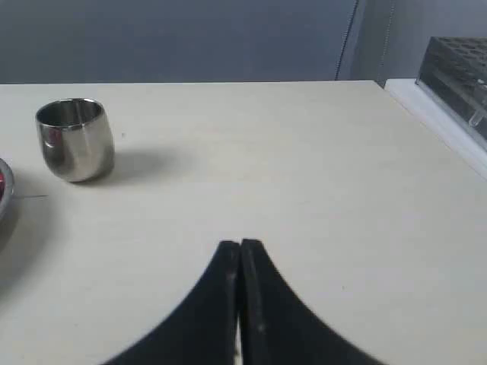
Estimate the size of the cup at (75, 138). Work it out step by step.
True size ≈ 9.5 cm
Edges: (68, 99), (83, 182)
Size in pixels = √((83 − 68)² + (182 − 99)²) = 84 px
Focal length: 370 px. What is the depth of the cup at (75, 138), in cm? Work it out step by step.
Distance from the camera = focal length × true size ÷ size in pixels = 370 × 9.5 ÷ 84 = 41.8 cm
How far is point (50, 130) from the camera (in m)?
0.377
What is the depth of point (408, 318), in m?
0.303
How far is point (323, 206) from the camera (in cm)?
40.8
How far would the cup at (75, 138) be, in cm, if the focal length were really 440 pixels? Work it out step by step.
Distance from the camera = focal length × true size ÷ size in pixels = 440 × 9.5 ÷ 84 = 49.8 cm
